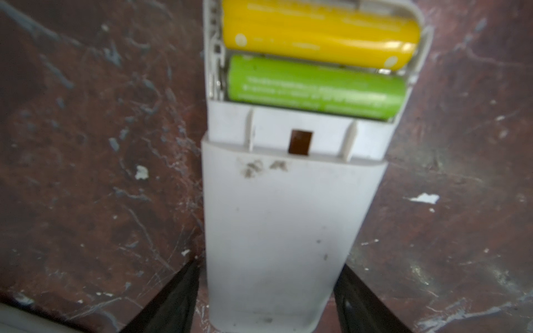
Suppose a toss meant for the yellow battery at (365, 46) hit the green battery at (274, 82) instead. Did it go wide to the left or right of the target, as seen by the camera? Left.
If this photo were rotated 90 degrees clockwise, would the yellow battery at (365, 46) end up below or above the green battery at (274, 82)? Below.
